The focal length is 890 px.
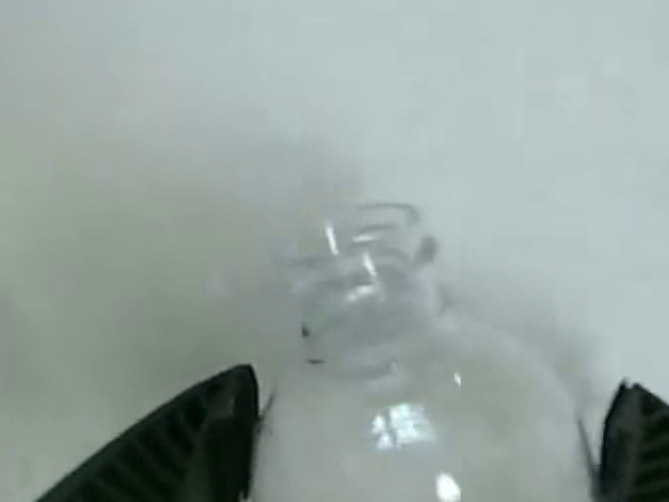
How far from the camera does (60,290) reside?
5.26 inches

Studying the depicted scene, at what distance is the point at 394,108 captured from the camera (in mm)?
122

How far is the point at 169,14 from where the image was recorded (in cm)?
11.8

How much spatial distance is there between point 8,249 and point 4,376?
21 mm

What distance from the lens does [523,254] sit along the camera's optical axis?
0.130 meters

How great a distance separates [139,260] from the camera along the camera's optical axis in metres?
0.132

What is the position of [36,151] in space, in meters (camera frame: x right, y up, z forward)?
(-0.042, 0.014, 0.125)

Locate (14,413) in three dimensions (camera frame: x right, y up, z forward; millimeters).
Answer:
(-51, -26, 141)

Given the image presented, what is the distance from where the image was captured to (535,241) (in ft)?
0.423

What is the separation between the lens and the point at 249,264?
131 mm

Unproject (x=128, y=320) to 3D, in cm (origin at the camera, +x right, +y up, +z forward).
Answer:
(-3.1, -1.1, 13.6)

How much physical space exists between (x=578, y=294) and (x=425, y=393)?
0.027 meters

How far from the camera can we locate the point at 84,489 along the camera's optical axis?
0.326ft

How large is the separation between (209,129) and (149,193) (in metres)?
0.013

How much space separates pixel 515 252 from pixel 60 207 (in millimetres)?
66

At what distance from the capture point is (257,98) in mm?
122

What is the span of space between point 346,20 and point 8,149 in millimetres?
50
